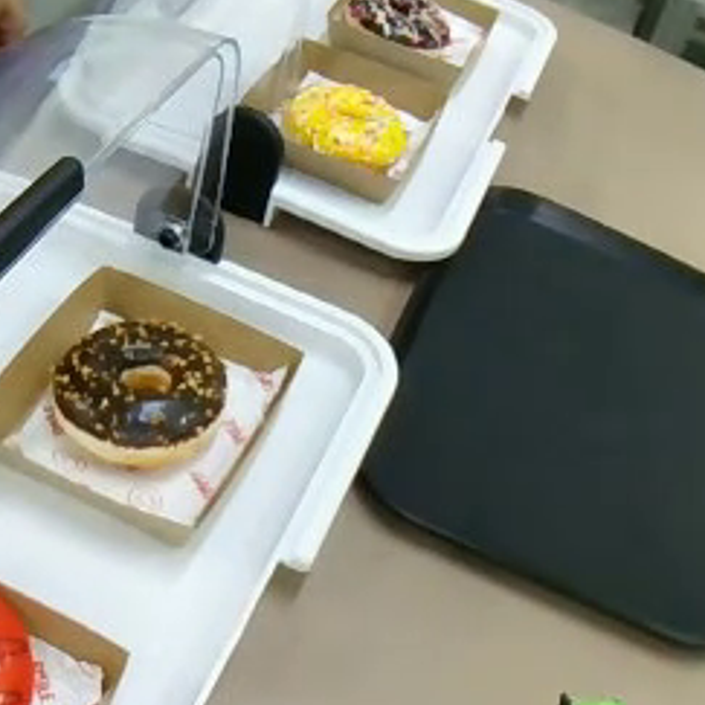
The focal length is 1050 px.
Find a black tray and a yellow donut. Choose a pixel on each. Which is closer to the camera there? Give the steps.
Black tray: at (578, 427), depth ≈ 62.4 cm
Yellow donut: at (340, 120), depth ≈ 73.7 cm
Depths: 62.4 < 73.7
Closer to the camera: black tray
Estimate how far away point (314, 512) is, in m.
0.528
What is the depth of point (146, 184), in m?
0.689
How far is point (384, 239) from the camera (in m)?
0.675
